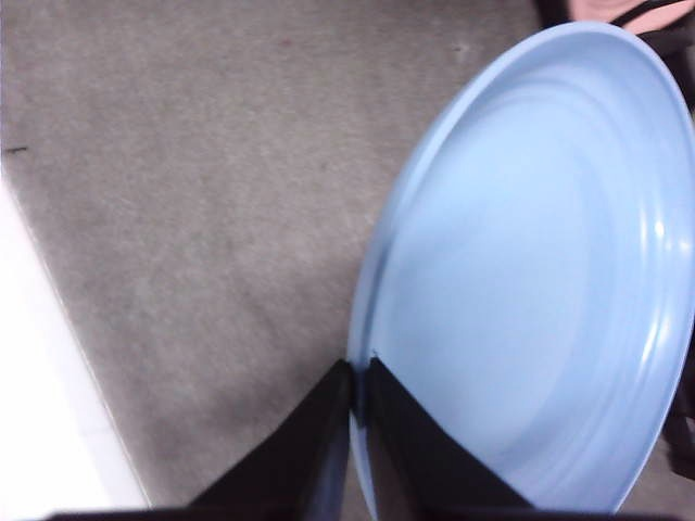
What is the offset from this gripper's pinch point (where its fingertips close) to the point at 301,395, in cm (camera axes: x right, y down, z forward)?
(-3.0, 4.4, 14.0)

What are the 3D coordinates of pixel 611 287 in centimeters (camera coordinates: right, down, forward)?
(11.1, 1.2, 21.4)

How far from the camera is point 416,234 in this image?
5.80 inches

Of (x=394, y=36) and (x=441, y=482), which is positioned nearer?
(x=441, y=482)

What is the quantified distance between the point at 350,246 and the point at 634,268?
0.140m

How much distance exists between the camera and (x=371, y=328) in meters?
0.117

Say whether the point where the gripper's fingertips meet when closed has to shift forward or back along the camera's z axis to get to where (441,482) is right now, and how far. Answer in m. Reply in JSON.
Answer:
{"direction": "back", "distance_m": 0.052}

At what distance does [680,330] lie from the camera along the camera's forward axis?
8.78 inches

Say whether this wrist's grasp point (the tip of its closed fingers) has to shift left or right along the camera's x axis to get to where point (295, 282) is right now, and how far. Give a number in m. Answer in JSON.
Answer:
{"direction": "left", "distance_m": 0.033}

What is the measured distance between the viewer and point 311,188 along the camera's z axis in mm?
268

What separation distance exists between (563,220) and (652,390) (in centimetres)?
9.9

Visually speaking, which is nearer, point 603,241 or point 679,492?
point 603,241

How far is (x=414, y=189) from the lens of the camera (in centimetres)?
11.7

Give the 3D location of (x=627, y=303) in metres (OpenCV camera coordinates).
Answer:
(0.121, 0.020, 0.219)

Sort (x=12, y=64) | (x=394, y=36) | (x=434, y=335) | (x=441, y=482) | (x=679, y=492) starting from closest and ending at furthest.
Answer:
(x=441, y=482) → (x=434, y=335) → (x=12, y=64) → (x=394, y=36) → (x=679, y=492)

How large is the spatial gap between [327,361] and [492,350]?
0.113 m

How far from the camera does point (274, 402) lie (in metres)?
0.257

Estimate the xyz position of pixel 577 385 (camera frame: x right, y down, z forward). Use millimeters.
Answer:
(96, 55, 213)

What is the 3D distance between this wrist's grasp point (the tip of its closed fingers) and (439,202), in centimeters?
6.0

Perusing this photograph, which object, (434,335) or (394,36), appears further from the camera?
(394,36)

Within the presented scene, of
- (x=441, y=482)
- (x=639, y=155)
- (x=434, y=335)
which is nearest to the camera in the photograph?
(x=441, y=482)

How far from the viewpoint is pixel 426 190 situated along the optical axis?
0.145 metres

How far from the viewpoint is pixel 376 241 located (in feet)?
0.386

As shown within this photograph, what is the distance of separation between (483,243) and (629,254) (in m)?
0.089

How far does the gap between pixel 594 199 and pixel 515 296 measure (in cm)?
5.3

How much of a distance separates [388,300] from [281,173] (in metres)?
0.140

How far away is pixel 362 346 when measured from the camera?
0.115 metres
